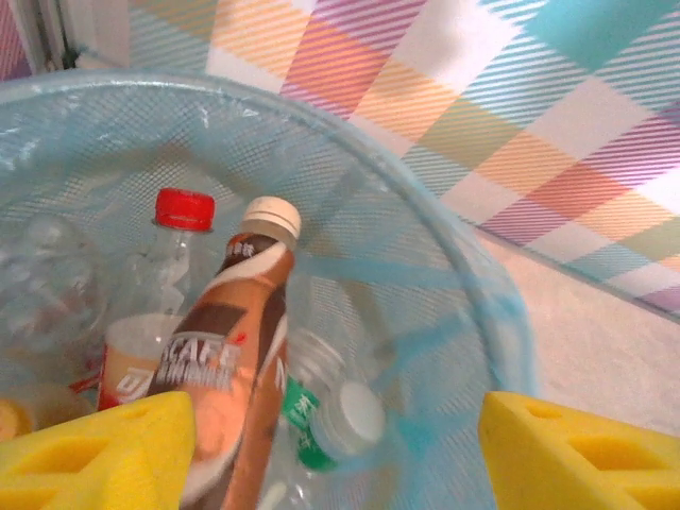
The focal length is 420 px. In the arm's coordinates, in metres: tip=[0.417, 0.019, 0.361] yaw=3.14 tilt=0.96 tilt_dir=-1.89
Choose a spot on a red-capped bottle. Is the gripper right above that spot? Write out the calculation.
Red-capped bottle: pixel (166, 275)
Spot straight below the gripper: (246, 431)
Gap right in the image ~ -0.039 m
Gap up in the image ~ 0.078 m
Image right, in the arm's axes = (cos(yaw), sin(yaw)) = (cos(3.14), sin(3.14)) = (-1.000, 0.002)
Image up, in the arm's axes = (-sin(yaw), cos(yaw)) = (-0.002, -1.000)
Move = gap right * image right + gap up * image up = -0.039 * (-1.000, 0.002) + 0.078 * (-0.002, -1.000) = (0.039, -0.078) m
Goal = tip + move = (0.417, 0.019) + (0.039, -0.078) = (0.456, -0.059) m
Distance to move = sqrt(0.039**2 + (-0.078)**2) = 0.087 m
Lined up (within 0.02 m)? 0.087 >= 0.02, so no
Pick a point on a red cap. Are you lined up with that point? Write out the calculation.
Red cap: pixel (185, 209)
Spot straight below the gripper: (246, 431)
Gap right in the image ~ -0.035 m
Gap up in the image ~ 0.106 m
Image right, in the arm's axes = (cos(yaw), sin(yaw)) = (cos(3.14), sin(3.14)) = (-1.000, 0.002)
Image up, in the arm's axes = (-sin(yaw), cos(yaw)) = (-0.002, -1.000)
Move = gap right * image right + gap up * image up = -0.035 * (-1.000, 0.002) + 0.106 * (-0.002, -1.000) = (0.035, -0.106) m
Goal = tip + move = (0.417, 0.019) + (0.035, -0.106) = (0.452, -0.087) m
Distance to move = sqrt(0.035**2 + (-0.106)**2) = 0.112 m
Lined up (within 0.02 m)? 0.112 >= 0.02, so no
